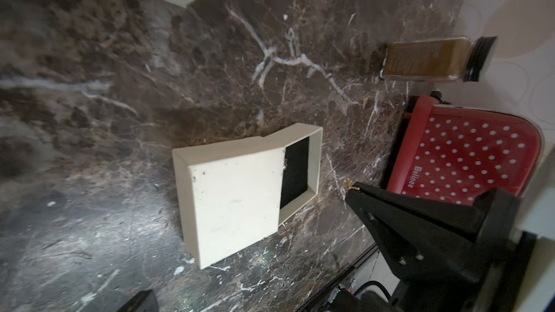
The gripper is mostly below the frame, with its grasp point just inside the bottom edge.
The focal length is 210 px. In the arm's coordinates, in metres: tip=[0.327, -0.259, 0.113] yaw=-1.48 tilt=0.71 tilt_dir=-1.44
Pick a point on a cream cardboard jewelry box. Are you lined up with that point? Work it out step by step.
Cream cardboard jewelry box: at (245, 181)
Where the gripper would land if it went straight down: (189, 227)
Offset right in the image ≈ 0.042 m
Offset up in the image ≈ 0.024 m
Image right, in the arm's axes = (cos(yaw), sin(yaw)) = (cos(-1.48), sin(-1.48)) = (0.091, -0.996)
Image up, in the arm's axes = (-sin(yaw), cos(yaw)) = (0.996, 0.091)
Move = offset right × image right + offset up × image up = 0.042 × (0.091, -0.996) + 0.024 × (0.996, 0.091) = (0.028, -0.040) m
New position = tip + move = (0.327, -0.259) + (0.028, -0.040) = (0.355, -0.299) m
Distance to move = √(0.028² + (-0.040)²) = 0.049 m
Lined up (within 0.02 m)? 0.049 ≥ 0.02, so no
